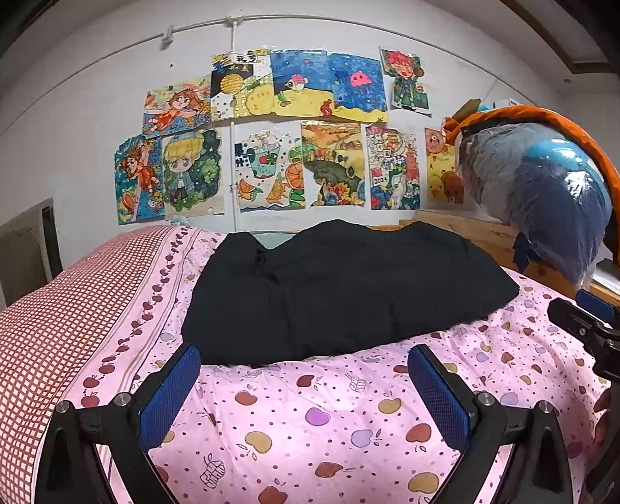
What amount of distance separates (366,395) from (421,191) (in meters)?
1.05

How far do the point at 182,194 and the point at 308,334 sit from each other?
85.6 centimetres

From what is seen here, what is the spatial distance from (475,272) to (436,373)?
1.117 feet

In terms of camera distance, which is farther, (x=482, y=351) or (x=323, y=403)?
(x=482, y=351)

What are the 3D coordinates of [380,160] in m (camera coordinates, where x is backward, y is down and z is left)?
(-0.992, -0.394, -0.298)

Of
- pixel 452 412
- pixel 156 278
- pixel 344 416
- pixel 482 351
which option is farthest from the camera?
pixel 156 278

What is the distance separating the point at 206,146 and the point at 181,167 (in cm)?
12.9

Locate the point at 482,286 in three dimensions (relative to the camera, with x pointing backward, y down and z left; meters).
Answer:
(-0.319, 0.047, -0.267)

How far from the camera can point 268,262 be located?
38.0cm

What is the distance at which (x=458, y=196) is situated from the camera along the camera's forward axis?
1.09m

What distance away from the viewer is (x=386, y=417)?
0.544 feet

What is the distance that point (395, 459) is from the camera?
12.3 cm

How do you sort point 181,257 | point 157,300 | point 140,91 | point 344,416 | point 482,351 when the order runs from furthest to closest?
1. point 140,91
2. point 181,257
3. point 157,300
4. point 482,351
5. point 344,416

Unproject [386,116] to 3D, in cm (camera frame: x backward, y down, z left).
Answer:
(-95.3, -60.0, -33.6)

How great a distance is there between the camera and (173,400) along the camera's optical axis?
72 mm

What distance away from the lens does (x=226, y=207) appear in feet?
3.04

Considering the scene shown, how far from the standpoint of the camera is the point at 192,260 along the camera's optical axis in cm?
47.6

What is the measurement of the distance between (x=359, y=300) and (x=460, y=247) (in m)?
0.26

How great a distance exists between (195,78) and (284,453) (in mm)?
1184

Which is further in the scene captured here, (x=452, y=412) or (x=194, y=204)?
(x=194, y=204)

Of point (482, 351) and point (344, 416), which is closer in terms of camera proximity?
point (344, 416)

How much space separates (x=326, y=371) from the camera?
0.23 metres

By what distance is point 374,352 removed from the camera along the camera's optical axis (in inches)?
10.74
